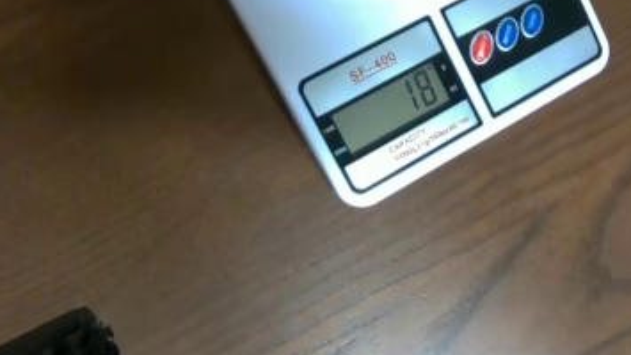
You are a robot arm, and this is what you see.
The surface at (18,61) is how far from the camera? Round it. About 10 in.
The surface at (292,176) is how far from the camera? Round it. About 10 in.
The surface at (434,82) is how far from the camera? Round it. About 10 in.
The surface at (279,11) is how far from the camera? Round it. About 10 in.
The surface at (596,47) is how far from the camera? Round it. About 10 in.
